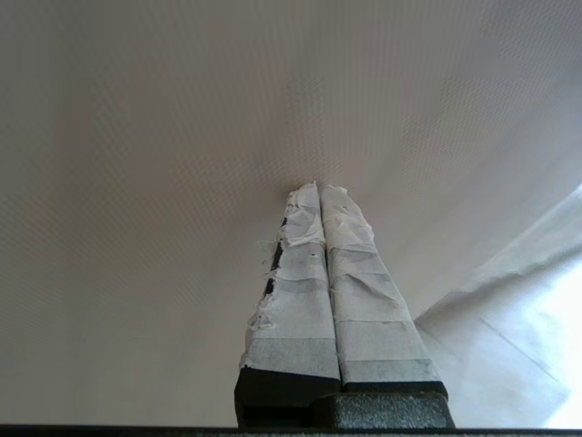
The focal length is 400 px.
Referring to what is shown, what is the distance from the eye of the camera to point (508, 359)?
108.5cm

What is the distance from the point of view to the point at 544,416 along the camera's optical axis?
0.998 meters

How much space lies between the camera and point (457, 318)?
1.113m

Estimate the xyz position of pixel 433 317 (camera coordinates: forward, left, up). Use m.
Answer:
(1.075, -0.388, -0.270)

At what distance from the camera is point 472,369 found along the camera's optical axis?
3.317 feet

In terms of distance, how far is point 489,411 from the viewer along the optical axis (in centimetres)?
94.0

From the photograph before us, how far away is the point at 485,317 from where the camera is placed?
1.168 meters

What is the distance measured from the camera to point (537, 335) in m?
1.211

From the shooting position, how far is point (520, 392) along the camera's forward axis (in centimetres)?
102.4

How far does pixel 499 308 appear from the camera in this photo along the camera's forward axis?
122.2 centimetres
